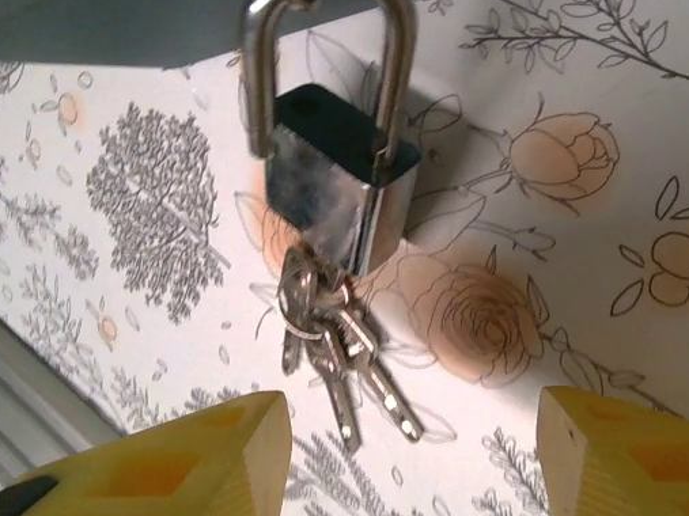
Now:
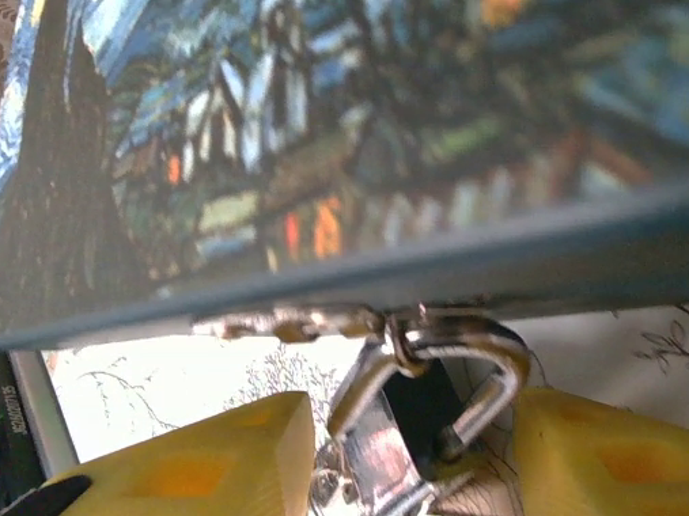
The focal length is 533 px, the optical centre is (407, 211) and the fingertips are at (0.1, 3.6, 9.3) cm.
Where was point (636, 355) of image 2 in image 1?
[461, 47]
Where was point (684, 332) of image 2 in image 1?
[499, 18]
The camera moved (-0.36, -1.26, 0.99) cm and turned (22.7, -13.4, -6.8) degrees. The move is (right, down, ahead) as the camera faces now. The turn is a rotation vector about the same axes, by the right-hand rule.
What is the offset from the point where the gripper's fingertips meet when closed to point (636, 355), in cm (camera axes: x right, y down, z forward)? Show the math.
Same point in image 1: (461, 47)
Lens distortion: small
With the camera's turn undone = (461, 47) rotated by (-22.7, 13.4, 6.8) degrees = (596, 276)
Parallax in y = 276 - 355 = -79 px
Pixels from centre = 276 - 211 = 65 px
Depth = (focal length * move down - pixels from centre * move ahead) / parallax = (533 * (-1.26) - 65 * 0.99) / (-79) = (-671.58 - 64.35) / (-79) = -735.93 / (-79) = 9.3 cm
Right of the camera = (x - centre x) * depth / focal length = (636 - 407) * 9.3 / 533 = 4.0 cm
Down from the camera = (y - centre y) * depth / focal length = (355 - 211) * 9.3 / 533 = 2.5 cm
Offset = (right, down, depth) - fingertips = (4.0, 2.5, 9.3) - (0.1, 3.6, 9.3) = (3.9, -1.1, 0.0) cm
If I closed now, would that point be between the fingertips? maybe
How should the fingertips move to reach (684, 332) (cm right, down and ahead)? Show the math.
Same point in image 1: (499, 18)
Lens distortion: small
With the camera's turn undone = (499, 18) rotated by (-22.7, 13.4, 6.8) degrees = (638, 252)
Parallax in y = 252 - 332 = -80 px
Pixels from centre = 252 - 211 = 41 px
Depth = (focal length * move down - pixels from centre * move ahead) / parallax = (533 * (-1.26) - 41 * 0.99) / (-80) = (-671.58 - 40.59) / (-80) = -712.17 / (-80) = 8.9 cm
Right of the camera = (x - centre x) * depth / focal length = (684 - 407) * 8.9 / 533 = 4.6 cm
Down from the camera = (y - centre y) * depth / focal length = (332 - 211) * 8.9 / 533 = 2.0 cm
Offset = (right, down, depth) - fingertips = (4.6, 2.0, 8.9) - (0.1, 3.6, 9.3) = (4.5, -1.6, -0.4) cm
If I closed now, would that point be between the fingertips? maybe
